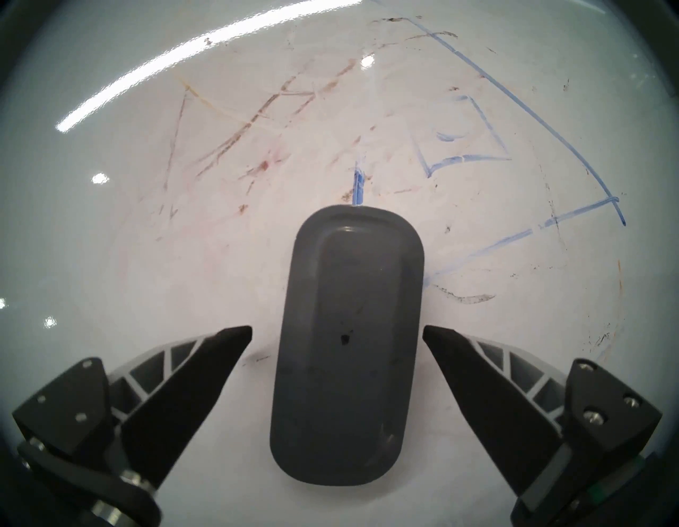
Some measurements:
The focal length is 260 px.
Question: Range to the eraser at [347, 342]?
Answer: 90 mm

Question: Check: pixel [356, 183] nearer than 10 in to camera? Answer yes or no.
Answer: yes

